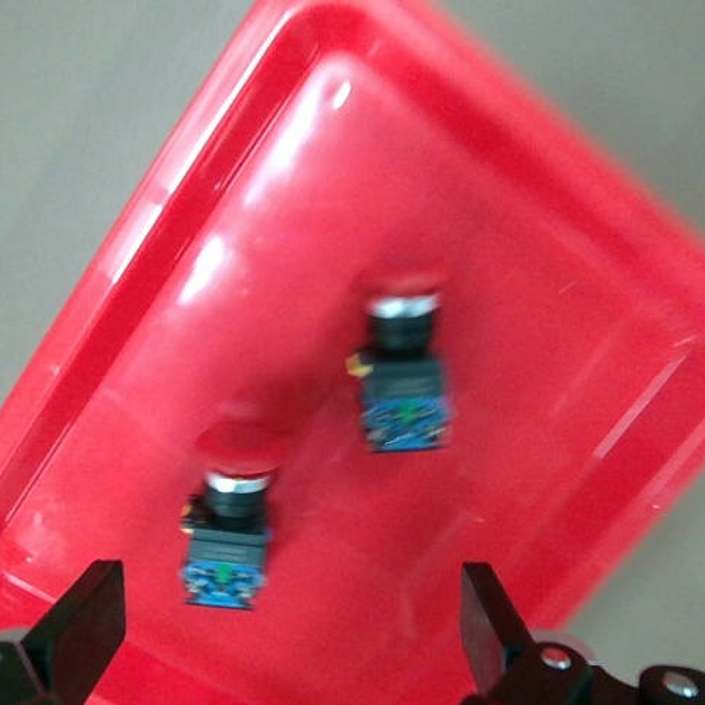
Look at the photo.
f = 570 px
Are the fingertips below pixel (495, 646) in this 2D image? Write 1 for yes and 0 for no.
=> 0
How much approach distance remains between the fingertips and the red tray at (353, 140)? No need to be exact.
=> 8 cm
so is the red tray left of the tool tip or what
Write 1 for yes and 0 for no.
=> 0
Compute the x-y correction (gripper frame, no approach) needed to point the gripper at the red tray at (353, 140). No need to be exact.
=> right by 2 cm, then up by 15 cm
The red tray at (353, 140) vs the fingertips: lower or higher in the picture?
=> higher
